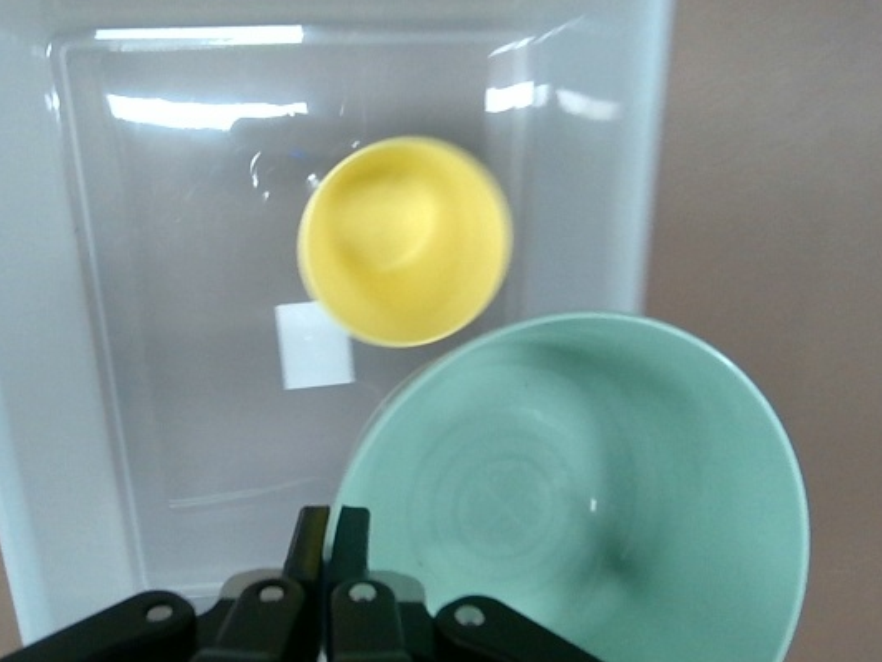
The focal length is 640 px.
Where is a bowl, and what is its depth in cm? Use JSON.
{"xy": [584, 470], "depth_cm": 20.7}
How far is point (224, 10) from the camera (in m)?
0.26
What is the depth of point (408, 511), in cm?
19.9
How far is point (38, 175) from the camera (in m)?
0.28
